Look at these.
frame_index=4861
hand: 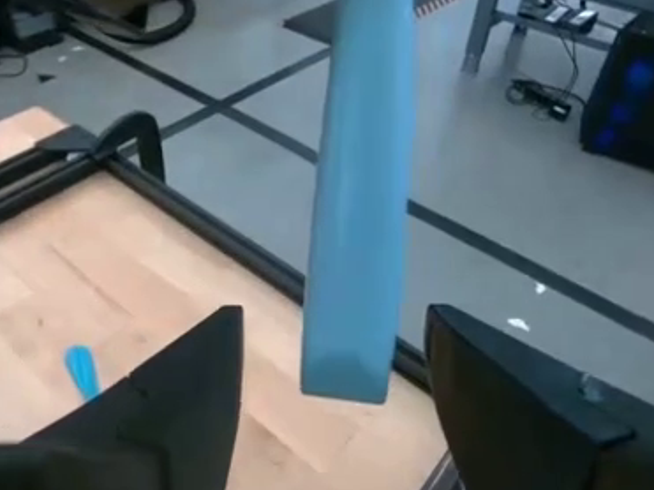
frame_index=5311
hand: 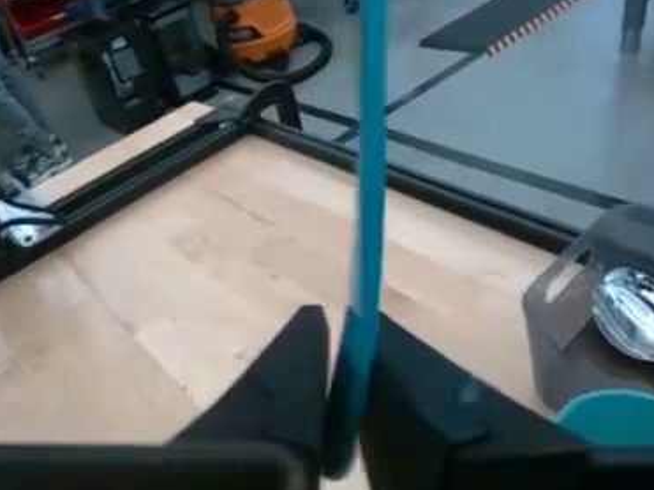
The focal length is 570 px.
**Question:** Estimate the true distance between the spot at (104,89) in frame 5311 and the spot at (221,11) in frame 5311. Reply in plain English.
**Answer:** About 0.78 meters, straight-line.

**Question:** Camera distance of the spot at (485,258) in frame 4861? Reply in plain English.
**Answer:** I'd estimate 1.87 meters.

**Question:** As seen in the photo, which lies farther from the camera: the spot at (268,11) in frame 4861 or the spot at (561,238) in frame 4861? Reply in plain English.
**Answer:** The farther one is the spot at (268,11) in frame 4861.

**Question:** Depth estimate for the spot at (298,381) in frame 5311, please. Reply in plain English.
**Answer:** The camera is 0.07 meters from the spot at (298,381) in frame 5311.

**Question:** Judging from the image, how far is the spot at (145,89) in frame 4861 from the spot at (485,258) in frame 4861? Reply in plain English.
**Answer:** 1.65 meters

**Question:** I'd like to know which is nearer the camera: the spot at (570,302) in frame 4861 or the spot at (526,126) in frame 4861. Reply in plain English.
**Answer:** The spot at (570,302) in frame 4861 is nearer the lens.

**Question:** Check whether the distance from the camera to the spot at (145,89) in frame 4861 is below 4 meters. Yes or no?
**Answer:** yes

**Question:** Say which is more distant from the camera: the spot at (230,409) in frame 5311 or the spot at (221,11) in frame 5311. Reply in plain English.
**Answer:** The spot at (221,11) in frame 5311 is deeper.

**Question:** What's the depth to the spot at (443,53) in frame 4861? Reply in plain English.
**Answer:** It's roughly 2.96 meters from the lens.

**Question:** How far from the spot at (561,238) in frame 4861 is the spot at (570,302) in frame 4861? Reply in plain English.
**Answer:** Looks like 0.29 meters.

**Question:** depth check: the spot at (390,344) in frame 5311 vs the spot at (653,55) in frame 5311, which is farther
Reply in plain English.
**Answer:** The spot at (653,55) in frame 5311, I'd say.

